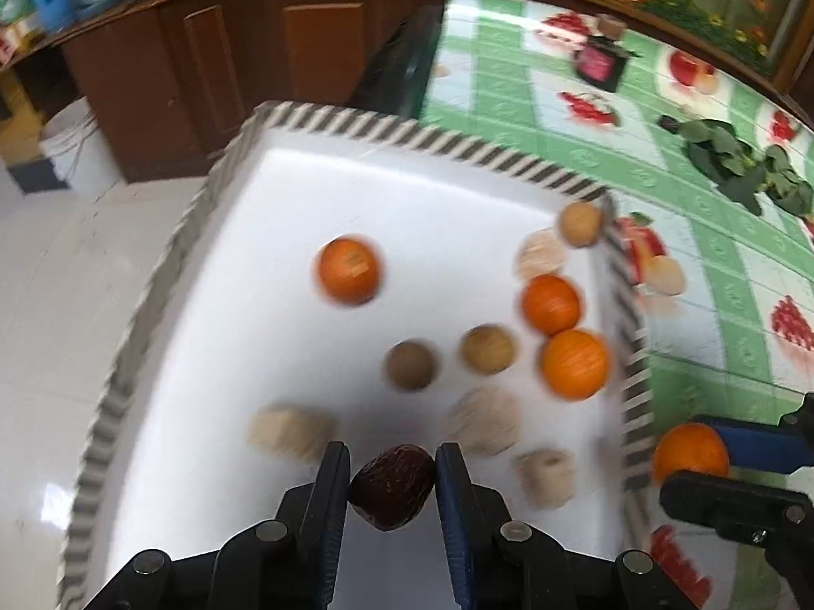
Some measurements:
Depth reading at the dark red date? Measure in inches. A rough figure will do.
Its depth is about 4in.

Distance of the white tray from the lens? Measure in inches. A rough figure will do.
The camera is 9in from the white tray.

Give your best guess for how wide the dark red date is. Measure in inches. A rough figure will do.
Just about 1in.

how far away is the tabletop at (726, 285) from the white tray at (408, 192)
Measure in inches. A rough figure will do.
I get 10in.

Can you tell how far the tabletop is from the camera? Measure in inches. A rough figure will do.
Roughly 9in.

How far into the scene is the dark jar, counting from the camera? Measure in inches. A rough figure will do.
The depth is 12in.

